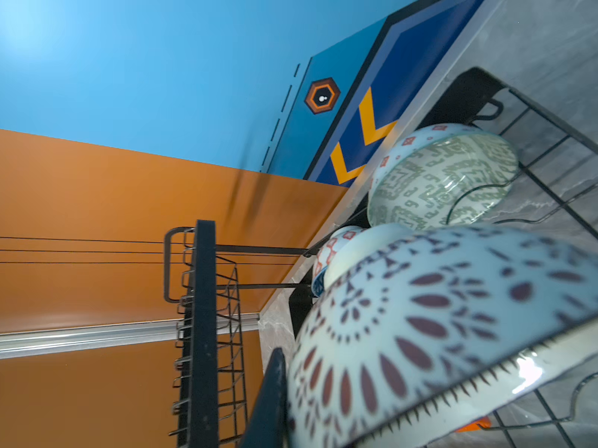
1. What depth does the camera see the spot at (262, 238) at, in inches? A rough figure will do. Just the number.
21
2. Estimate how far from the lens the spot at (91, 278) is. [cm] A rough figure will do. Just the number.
52
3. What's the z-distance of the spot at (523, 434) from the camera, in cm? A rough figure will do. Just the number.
20
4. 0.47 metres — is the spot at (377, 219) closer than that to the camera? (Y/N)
Y
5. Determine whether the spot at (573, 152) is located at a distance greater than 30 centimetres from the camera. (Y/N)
N
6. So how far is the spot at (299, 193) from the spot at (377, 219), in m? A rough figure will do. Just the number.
0.24
